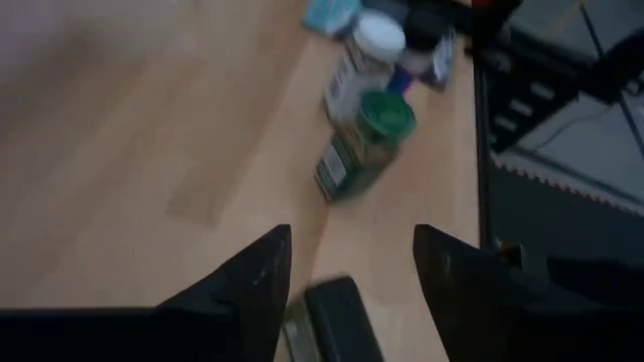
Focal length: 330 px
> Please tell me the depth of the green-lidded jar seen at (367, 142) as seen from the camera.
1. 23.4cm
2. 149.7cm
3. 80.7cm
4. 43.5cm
1
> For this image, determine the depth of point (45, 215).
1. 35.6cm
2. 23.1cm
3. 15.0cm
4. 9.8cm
2
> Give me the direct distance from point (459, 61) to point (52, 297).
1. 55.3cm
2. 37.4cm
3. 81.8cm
1
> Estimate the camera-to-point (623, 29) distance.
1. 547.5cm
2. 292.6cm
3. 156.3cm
2
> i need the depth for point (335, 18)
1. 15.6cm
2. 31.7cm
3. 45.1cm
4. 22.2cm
3
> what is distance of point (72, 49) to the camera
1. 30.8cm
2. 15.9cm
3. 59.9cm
1
